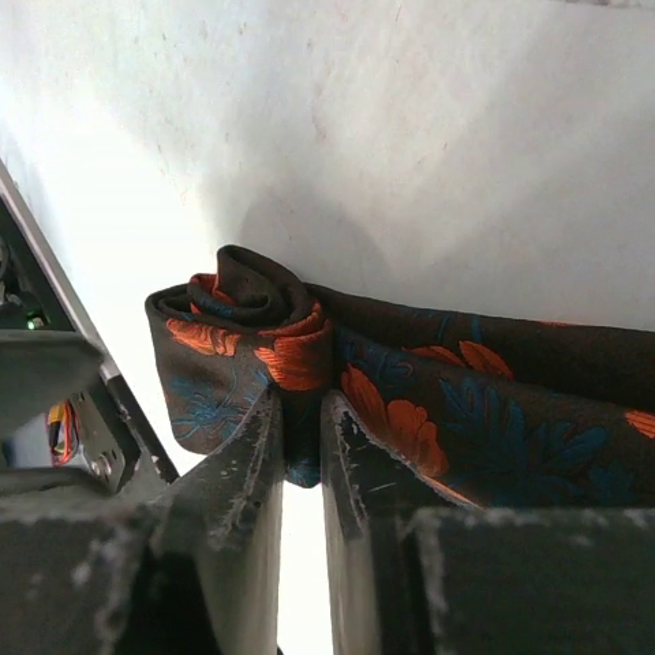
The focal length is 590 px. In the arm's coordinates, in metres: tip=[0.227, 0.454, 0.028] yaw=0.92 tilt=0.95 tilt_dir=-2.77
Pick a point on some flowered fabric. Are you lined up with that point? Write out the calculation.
Flowered fabric: pixel (539, 415)
Going straight down, the gripper lands at: (302, 398)
Gap right in the image ≈ 0.059 m
Gap up in the image ≈ 0.023 m, after correcting for the viewing angle (in raw pixels, the point is below the landing spot)
Image right, in the arm's axes = (cos(yaw), sin(yaw)) = (cos(0.92), sin(0.92)) = (0.606, 0.796)
Image up, in the arm's axes = (-sin(yaw), cos(yaw)) = (-0.796, 0.606)
Move = gap right × image right + gap up × image up = 0.059 × (0.606, 0.796) + 0.023 × (-0.796, 0.606) = (0.017, 0.061) m
Target = tip + move = (0.227, 0.454) + (0.017, 0.061) = (0.244, 0.515) m
Distance to move = √(0.017² + 0.061²) = 0.063 m
Lined up (within 0.02 m)? 0.063 ≥ 0.02, so no
